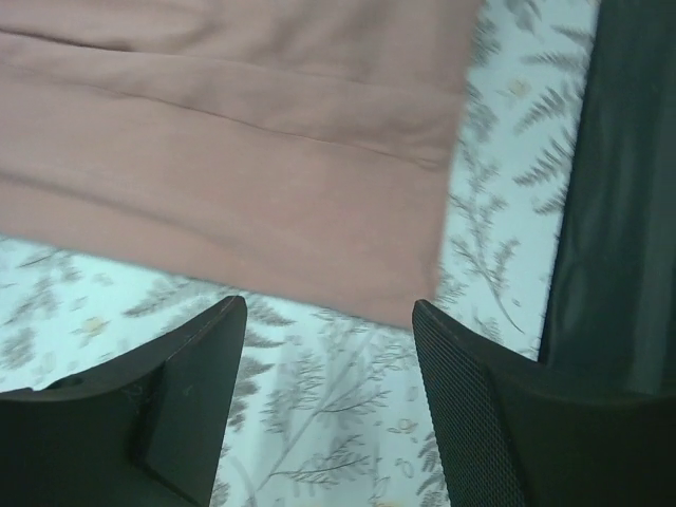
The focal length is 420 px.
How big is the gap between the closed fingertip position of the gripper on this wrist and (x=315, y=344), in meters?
0.081

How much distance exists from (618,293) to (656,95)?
0.385 feet

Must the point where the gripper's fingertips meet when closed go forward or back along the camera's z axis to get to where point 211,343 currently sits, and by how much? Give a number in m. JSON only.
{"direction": "back", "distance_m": 0.038}

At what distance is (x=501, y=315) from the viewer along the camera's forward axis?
22.6cm

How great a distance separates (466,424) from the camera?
0.090m

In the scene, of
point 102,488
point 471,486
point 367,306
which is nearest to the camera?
point 102,488

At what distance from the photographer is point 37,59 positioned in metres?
0.241

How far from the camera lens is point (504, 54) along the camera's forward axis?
0.239 meters

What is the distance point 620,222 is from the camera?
0.230 meters

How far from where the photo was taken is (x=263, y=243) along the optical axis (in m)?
0.230

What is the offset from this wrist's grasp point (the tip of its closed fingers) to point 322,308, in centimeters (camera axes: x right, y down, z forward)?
(-0.2, 1.0, 7.7)

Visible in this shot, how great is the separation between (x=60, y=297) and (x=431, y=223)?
210 millimetres

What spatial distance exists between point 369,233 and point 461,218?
5.2 cm

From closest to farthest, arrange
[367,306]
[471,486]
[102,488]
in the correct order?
1. [102,488]
2. [471,486]
3. [367,306]

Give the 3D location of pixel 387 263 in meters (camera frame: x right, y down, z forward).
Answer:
(0.032, 0.003, 0.228)

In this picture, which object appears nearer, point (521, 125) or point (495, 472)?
point (495, 472)

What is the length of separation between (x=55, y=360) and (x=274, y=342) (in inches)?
4.77

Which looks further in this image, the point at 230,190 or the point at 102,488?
the point at 230,190

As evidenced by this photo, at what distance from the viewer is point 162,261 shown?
0.229 meters

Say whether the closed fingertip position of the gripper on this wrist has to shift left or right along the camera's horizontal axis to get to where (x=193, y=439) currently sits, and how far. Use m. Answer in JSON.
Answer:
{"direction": "left", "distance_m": 0.031}

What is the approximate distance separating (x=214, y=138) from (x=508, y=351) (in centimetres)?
19.7

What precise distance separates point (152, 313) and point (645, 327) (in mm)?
271

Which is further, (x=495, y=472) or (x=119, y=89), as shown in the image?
(x=119, y=89)

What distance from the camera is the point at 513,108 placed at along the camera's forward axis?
0.236m

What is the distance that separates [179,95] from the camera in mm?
237

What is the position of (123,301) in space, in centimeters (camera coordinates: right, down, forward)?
(-11.4, 2.4, 22.8)

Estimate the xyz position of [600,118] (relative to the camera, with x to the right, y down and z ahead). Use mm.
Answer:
(156, -80, 236)
